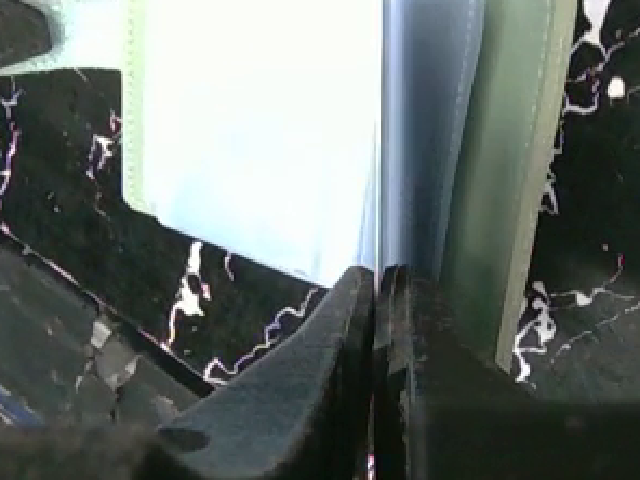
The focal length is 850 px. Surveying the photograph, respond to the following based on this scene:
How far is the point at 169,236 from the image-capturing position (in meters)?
0.266

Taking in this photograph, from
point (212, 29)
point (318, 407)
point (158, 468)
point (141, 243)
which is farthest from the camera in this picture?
point (141, 243)

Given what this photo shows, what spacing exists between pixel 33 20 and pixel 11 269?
118 mm

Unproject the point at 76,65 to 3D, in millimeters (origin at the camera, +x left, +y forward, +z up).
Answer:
(67, 245, 49)

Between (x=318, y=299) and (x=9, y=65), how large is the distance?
0.104m

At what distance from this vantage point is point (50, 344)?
1.050 feet

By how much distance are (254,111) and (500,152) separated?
7.8cm

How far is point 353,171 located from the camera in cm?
20.8

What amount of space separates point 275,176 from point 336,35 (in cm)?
4.1

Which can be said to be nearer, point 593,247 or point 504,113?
point 504,113

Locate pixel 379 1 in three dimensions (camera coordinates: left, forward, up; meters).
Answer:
(-0.013, 0.185, 0.053)

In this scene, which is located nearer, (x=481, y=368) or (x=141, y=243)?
(x=481, y=368)

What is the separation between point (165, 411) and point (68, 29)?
5.18 inches

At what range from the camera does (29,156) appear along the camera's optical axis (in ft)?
0.946

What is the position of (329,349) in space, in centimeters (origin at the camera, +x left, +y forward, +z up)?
(-0.1, 10.2, -1.3)

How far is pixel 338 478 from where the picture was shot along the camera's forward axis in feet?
0.313

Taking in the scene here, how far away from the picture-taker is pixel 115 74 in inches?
10.02

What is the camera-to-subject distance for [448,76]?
0.163 meters

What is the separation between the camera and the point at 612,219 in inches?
7.36

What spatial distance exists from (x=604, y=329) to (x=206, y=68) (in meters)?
0.119

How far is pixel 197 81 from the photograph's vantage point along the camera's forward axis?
22.4cm

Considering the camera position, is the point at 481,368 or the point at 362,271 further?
the point at 362,271

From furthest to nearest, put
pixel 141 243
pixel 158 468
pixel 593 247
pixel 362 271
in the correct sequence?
pixel 141 243
pixel 593 247
pixel 362 271
pixel 158 468
